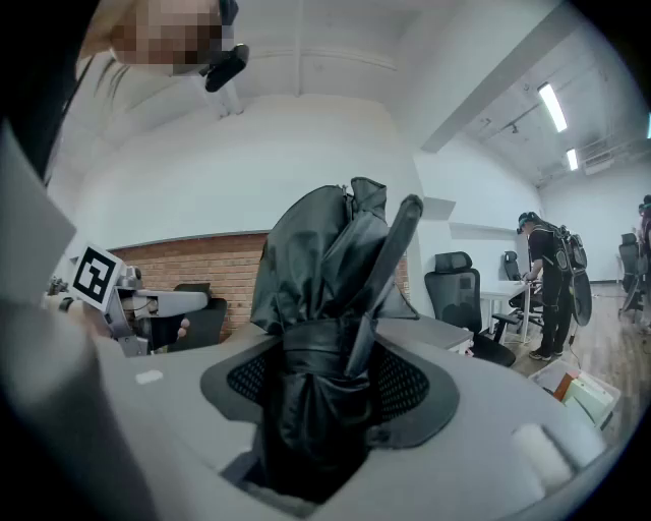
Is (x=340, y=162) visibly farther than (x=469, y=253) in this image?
No

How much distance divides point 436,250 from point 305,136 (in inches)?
61.89

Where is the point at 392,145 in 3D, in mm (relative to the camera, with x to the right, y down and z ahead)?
(671, -1169, 1302)

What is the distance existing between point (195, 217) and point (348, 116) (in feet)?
5.87

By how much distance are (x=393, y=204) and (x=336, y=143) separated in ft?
2.50

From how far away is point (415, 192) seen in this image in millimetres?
1144

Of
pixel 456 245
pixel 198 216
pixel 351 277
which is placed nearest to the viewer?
pixel 351 277

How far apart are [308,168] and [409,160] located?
919 millimetres

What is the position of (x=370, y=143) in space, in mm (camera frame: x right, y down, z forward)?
(428, -1119, 1269)

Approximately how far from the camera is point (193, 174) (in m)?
1.04

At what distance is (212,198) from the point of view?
1.04m

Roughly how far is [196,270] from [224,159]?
1.02 meters

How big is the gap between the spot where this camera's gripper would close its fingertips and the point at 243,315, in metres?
1.28

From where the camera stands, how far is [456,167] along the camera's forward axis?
119.3 centimetres

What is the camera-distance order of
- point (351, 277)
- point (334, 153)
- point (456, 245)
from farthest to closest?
point (456, 245) → point (334, 153) → point (351, 277)

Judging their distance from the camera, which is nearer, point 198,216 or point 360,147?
point 198,216

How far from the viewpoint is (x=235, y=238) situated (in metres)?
1.17

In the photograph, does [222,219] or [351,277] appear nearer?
[351,277]

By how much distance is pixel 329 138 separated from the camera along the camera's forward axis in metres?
1.22

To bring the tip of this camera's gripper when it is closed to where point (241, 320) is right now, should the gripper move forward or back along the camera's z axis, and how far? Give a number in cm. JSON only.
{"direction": "forward", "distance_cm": 99.7}

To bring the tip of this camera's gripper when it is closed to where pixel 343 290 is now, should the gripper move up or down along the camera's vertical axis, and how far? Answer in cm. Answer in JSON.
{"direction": "up", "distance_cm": 3.4}

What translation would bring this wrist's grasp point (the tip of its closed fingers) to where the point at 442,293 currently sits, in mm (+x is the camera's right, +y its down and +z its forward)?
(912, 227, 907)

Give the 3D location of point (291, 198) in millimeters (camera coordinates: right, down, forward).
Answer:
(-276, -455, 1120)

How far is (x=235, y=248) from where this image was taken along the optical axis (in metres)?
1.16

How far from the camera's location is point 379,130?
1.31 m

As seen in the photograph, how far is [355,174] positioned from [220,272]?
1.41m

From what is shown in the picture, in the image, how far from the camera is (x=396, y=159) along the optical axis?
1283 mm
